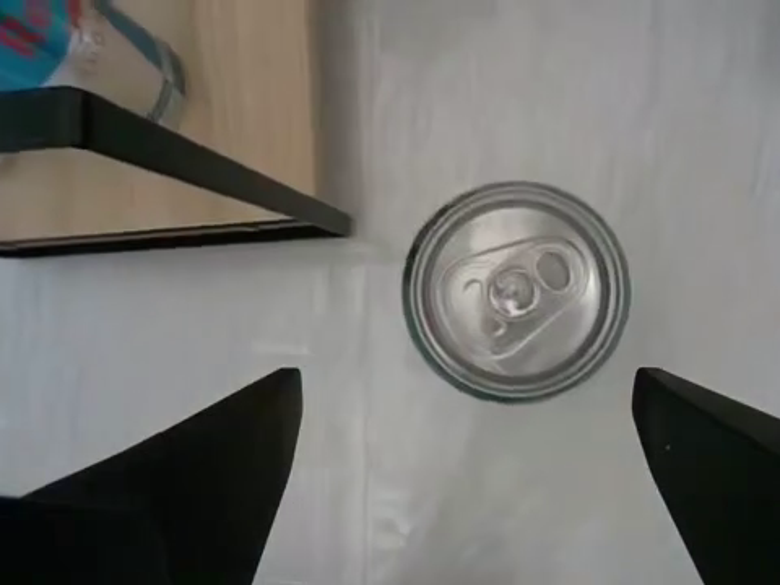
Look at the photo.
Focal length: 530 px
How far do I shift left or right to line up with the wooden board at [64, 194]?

Approximately 16.9 centimeters left.

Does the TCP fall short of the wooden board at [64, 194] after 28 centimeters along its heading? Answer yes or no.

No

